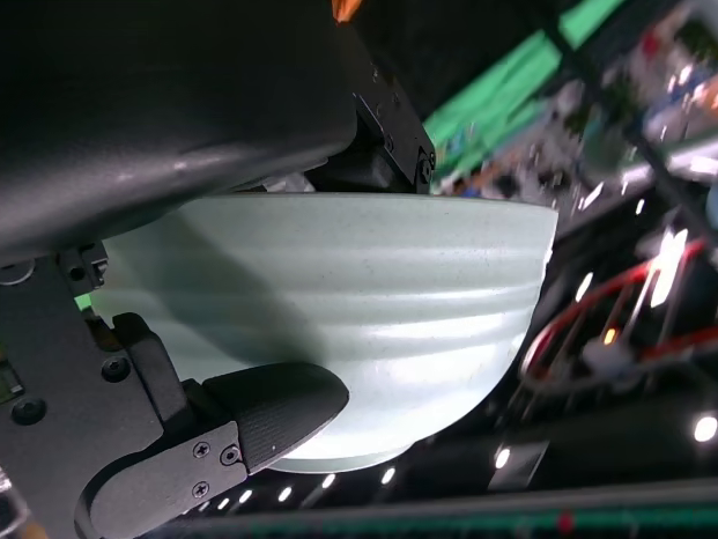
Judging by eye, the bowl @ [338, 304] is ninety-four millimetres from the camera.
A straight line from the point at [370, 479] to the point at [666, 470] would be two thousand eight hundred twenty-two millimetres long.
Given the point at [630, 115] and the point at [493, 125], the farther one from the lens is the point at [493, 125].
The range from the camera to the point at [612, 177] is one thousand two hundred five millimetres.
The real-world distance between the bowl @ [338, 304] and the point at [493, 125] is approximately one thousand fifty-one millimetres.
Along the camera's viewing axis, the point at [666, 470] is three thousand thirty millimetres out.
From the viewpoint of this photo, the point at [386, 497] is four thousand six hundred ninety-one millimetres away.
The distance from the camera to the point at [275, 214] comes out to eighty-six millimetres.
